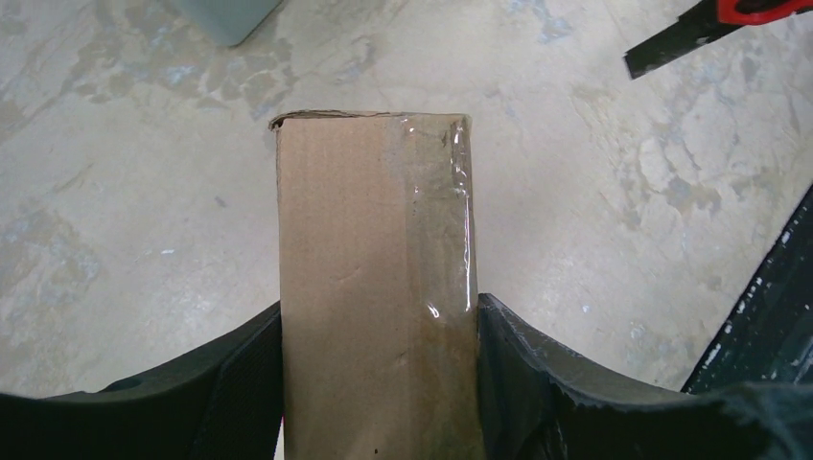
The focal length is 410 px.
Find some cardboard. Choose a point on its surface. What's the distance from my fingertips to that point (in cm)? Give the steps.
Where the fingertips would meet: at (390, 301), depth ~ 14.8 cm
Cardboard: at (380, 287), depth ~ 12.2 cm
Ahead = object depth - fingertip depth = 12.2 - 14.8 = -2.6 cm
Right of the fingertips ~ -0.2 cm
Down from the fingertips ~ -0.9 cm
Straight-line distance = sqrt(ahead**2 + right**2 + down**2) = sqrt((-2.6)**2 + (-0.2)**2 + (-0.9)**2) = 2.8 cm
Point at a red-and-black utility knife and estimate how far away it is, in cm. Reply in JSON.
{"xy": [686, 40], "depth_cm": 15.7}
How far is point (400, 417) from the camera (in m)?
0.119
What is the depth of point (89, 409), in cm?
4.5
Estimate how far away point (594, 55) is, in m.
0.338
